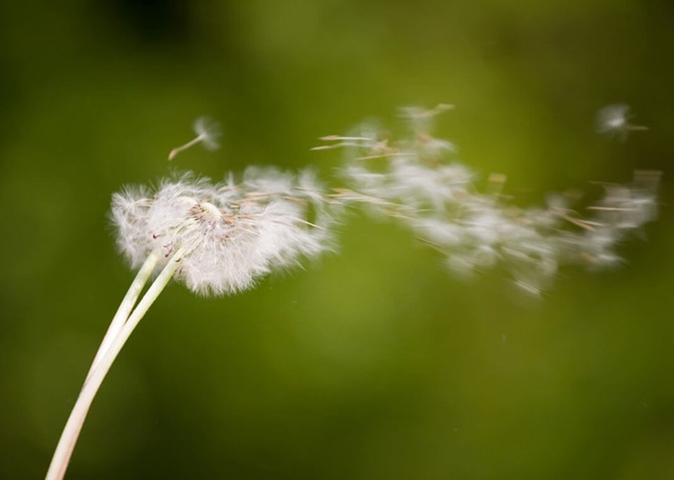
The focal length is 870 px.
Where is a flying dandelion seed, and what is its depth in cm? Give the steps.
Pixel: (203, 136)
Opposite edges: (168, 157), (219, 126)
Size in pixels = sqrt((219 - 168)^2 + (157 - 126)^2) = 60 px
True size: about 1.5 cm
Distance = focal length * true size / size in pixels = 870 * 1.5 / 60 = 21.8 cm
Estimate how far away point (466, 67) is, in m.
0.218
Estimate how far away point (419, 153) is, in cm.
19.4
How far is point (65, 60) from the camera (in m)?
0.224
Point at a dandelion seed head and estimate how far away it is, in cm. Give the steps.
Pixel: (220, 227)
Opposite edges: (115, 225), (327, 229)
Size in pixels = sqrt((327 - 115)^2 + (229 - 225)^2) = 212 px
True size: about 4.1 cm
Distance = focal length * true size / size in pixels = 870 * 4.1 / 212 = 16.8 cm
